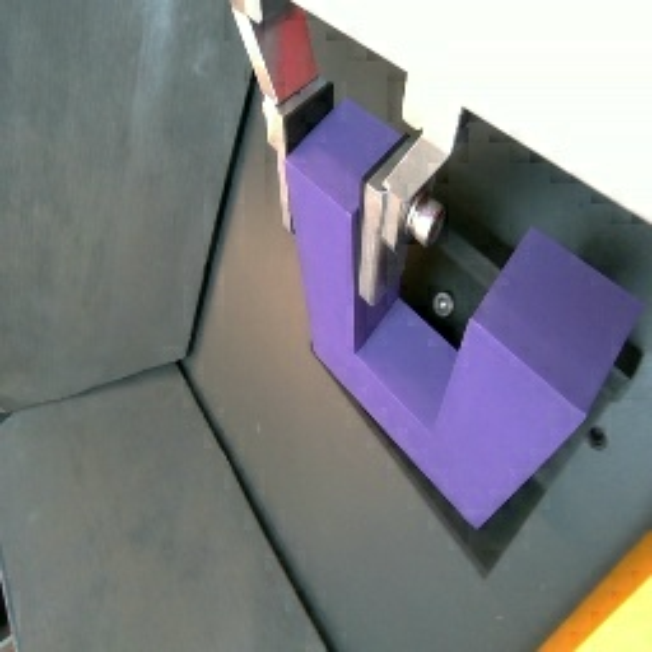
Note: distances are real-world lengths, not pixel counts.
The direct distance between the spot at (345, 592) and the spot at (436, 576) works out to 0.075 meters.
Checking the spot at (436, 576) against the spot at (36, 199), the one with less depth is the spot at (436, 576).
The photo places the spot at (345, 592) at a depth of 0.272 meters.
The nearer to the camera, of the spot at (581, 513) and the spot at (131, 250), is the spot at (581, 513).
The spot at (225, 370) is at a depth of 0.351 meters.
Seen from the camera, the spot at (177, 388) lies at a depth of 0.389 meters.
